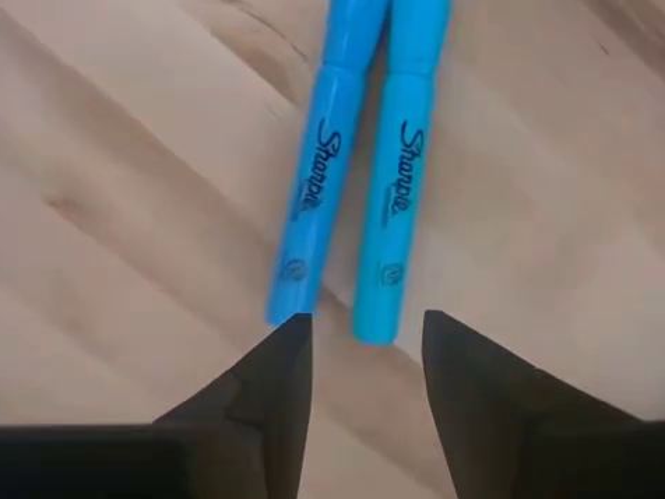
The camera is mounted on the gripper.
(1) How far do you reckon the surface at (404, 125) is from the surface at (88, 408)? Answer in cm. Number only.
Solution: 18.9
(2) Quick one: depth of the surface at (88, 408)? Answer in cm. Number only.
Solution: 20.7
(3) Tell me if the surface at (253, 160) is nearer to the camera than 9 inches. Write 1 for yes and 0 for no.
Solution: 1
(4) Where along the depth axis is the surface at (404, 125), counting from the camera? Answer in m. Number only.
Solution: 0.142
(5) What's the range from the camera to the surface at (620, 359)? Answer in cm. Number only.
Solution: 18.0
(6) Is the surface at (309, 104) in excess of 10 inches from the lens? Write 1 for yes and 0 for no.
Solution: 0
